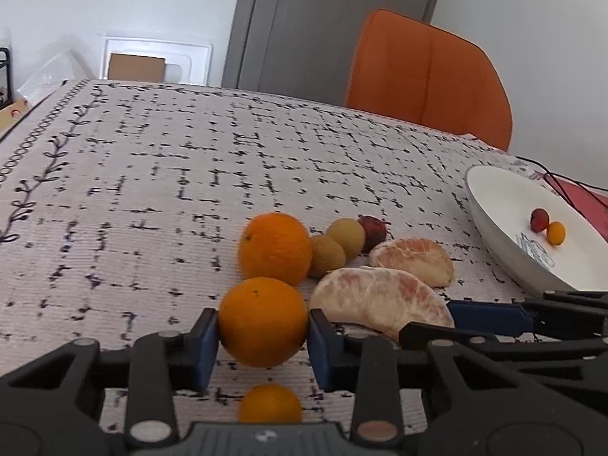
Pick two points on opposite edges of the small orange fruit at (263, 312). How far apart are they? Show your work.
Real size ~ 3.5 cm
Edges: (263, 277), (263, 367)
Size in pixels = 367 - 277 = 90 px
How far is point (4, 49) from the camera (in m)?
1.28
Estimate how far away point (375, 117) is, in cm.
51.1
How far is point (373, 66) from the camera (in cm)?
67.7
